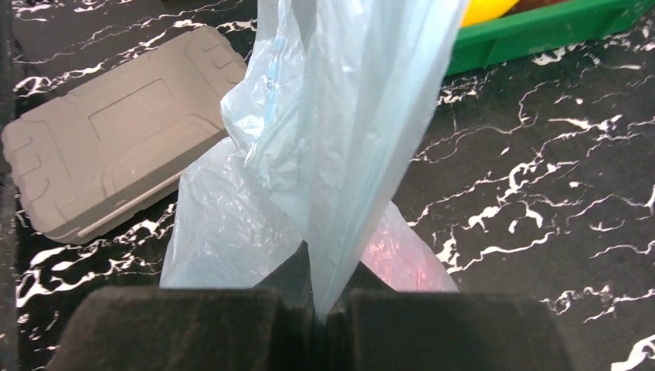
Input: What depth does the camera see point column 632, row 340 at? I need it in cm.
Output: Looking through the camera, point column 632, row 340 is about 22.6 cm away.
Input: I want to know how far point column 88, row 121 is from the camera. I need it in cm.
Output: The distance from the camera to point column 88, row 121 is 26.5 cm.
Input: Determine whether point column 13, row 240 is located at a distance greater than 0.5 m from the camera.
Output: No
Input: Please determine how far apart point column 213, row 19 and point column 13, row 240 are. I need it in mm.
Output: Point column 213, row 19 and point column 13, row 240 sit about 289 mm from each other.
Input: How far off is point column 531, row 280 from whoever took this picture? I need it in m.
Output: The z-distance from the camera to point column 531, row 280 is 0.245 m.
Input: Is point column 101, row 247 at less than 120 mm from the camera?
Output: No
